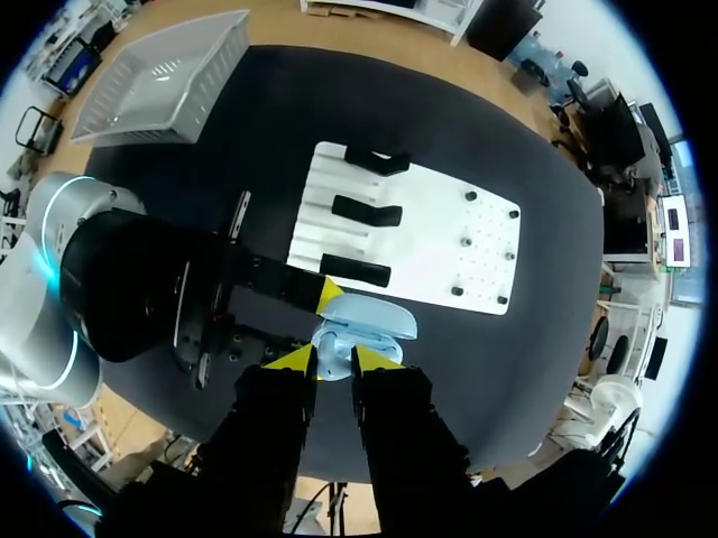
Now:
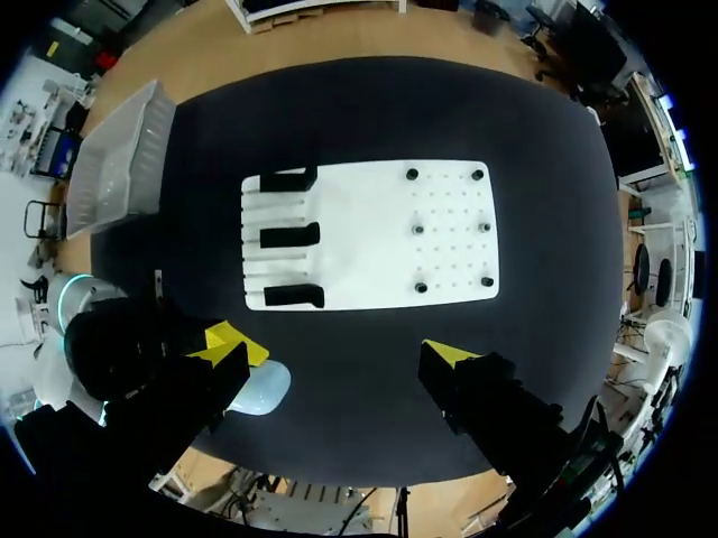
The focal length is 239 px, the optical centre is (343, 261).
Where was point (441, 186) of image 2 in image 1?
[487, 213]
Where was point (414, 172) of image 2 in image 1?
[474, 194]
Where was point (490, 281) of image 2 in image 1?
[504, 301]
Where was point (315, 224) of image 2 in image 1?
[398, 208]
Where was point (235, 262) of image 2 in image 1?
[281, 220]
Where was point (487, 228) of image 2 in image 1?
[512, 257]
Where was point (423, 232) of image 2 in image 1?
[468, 246]
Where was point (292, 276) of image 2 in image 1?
[346, 250]
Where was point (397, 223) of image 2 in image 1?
[451, 231]
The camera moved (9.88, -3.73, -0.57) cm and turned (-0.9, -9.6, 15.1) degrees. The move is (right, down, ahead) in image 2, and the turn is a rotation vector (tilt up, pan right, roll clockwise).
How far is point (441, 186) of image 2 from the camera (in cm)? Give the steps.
In image 1: (487, 213)
Lens distortion: too large to triangulate
Estimated depth ≈ 23.7 cm
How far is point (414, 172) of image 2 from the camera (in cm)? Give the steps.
In image 1: (474, 194)
Lens distortion: too large to triangulate
Estimated depth ≈ 23.1 cm
